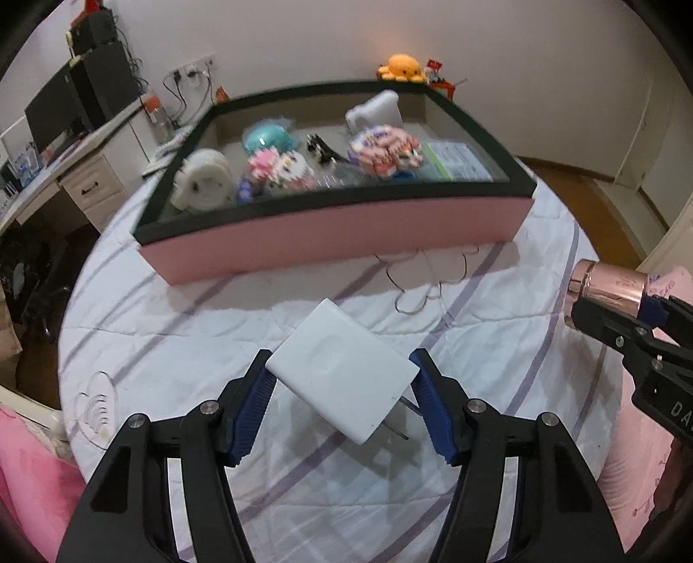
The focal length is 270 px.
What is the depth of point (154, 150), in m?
0.922
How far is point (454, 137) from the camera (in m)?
0.232
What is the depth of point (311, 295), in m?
0.170
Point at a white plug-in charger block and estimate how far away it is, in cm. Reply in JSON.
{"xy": [333, 362], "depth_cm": 10.2}
